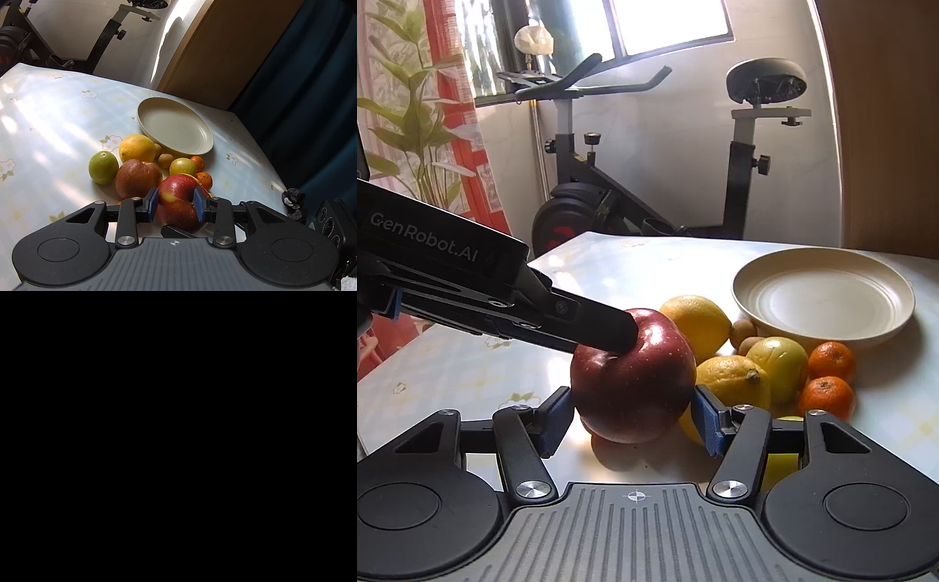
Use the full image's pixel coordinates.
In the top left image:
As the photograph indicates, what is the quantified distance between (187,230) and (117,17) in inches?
31.67

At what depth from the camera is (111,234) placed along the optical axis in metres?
0.172

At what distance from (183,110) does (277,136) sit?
412mm

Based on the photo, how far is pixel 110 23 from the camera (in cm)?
53.0

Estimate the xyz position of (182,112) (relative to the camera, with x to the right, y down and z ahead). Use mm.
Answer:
(18, -107, 443)

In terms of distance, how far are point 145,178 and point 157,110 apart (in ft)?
0.816

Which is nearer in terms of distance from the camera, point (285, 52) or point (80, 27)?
point (285, 52)

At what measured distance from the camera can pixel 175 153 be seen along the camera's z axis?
0.311 metres

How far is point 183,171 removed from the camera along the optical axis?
257 millimetres

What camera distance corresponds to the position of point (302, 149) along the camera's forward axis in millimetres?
487

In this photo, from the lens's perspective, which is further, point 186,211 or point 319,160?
point 319,160

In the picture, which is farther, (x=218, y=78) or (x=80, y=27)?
(x=80, y=27)

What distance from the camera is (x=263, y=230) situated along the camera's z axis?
0.199ft

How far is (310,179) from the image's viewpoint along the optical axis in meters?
0.451

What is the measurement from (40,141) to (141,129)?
0.202 meters

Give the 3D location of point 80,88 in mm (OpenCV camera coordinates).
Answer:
(-233, -154, 339)

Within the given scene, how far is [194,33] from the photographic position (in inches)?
16.27
